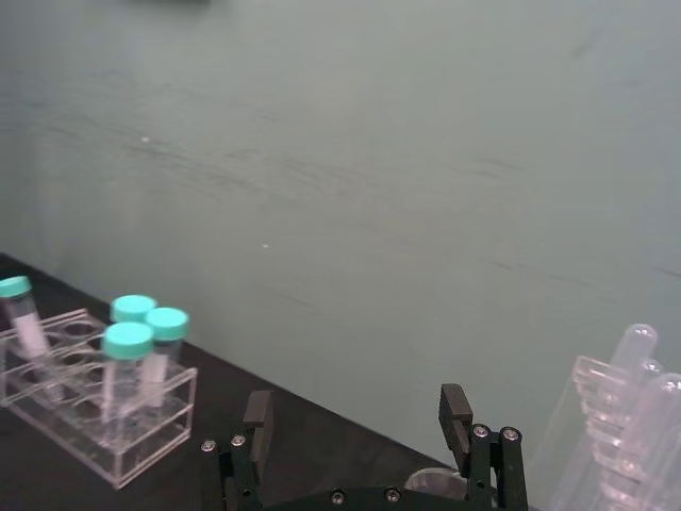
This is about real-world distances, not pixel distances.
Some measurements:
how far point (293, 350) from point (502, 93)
23.0 in
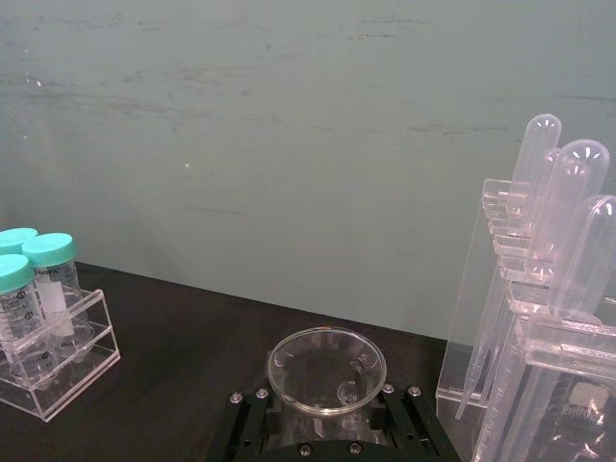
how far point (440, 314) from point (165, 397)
21.3 in
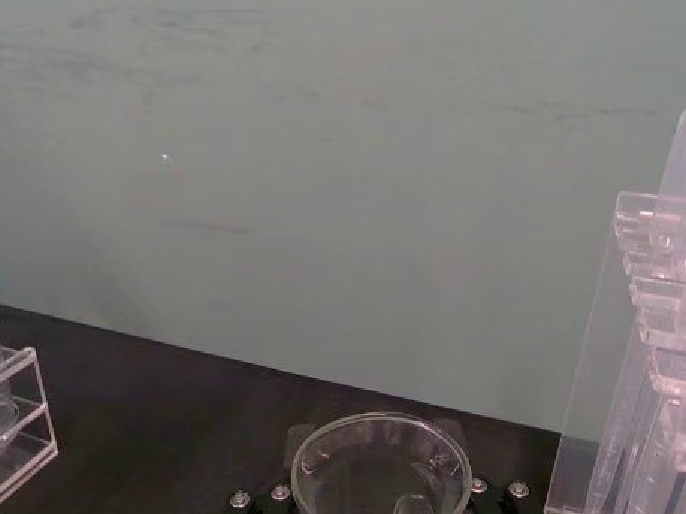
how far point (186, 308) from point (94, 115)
11.2 in
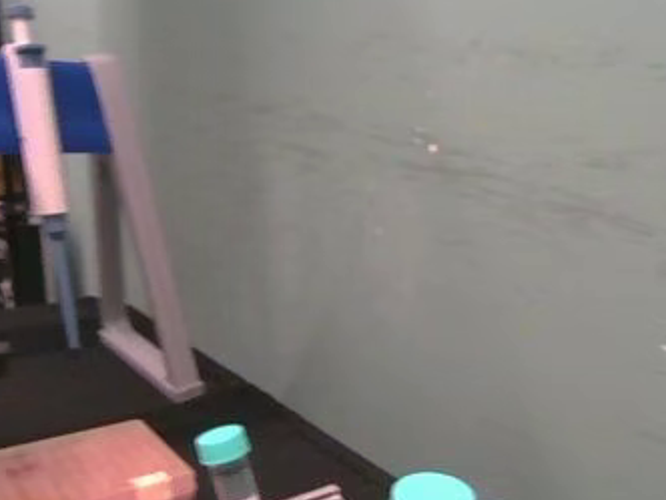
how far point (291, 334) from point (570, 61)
23.8 in
